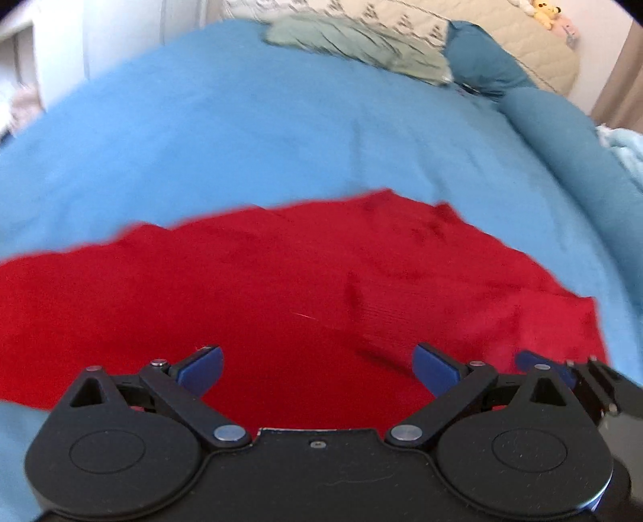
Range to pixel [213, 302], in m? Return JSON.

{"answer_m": 0.187}

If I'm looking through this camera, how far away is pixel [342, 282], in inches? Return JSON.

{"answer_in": 8.6}

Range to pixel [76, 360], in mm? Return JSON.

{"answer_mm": 137}

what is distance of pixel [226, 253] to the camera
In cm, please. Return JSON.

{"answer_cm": 21.1}

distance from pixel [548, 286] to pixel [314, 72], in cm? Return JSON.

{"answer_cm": 62.3}

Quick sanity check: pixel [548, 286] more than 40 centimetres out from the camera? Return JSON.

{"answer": false}

